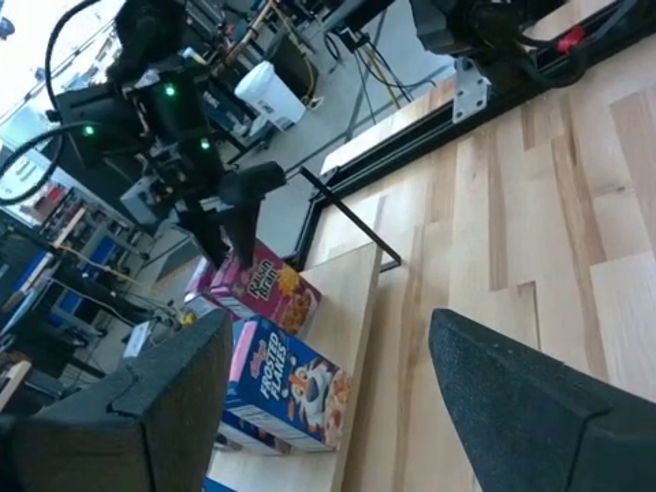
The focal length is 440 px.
- How much is the distance from point (10, 19) to point (364, 274) (m)? Format: JSON
- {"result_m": 5.56}
- In the actual world, point (198, 272) is how far from point (28, 264) (m)? Format: JSON
- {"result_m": 3.11}
- Estimate the camera's range to point (10, 19). Use m. Format: JSON
- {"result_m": 4.29}
- I need to know which is nearer the camera, point (364, 274) or point (28, 264). Format: JSON
- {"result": "point (364, 274)"}
- How far does point (198, 272) lie from the point of view of this shot (m)? Format: JSON
- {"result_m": 0.53}
- How distant is point (70, 323) from point (70, 178) (m)? Format: JSON
- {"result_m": 1.88}
- Give the depth of point (70, 323) relative to the camera. Use m. Format: JSON
- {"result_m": 4.31}
- From this vantage point, how far off is point (520, 246) (m)? Format: JSON
- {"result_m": 0.44}
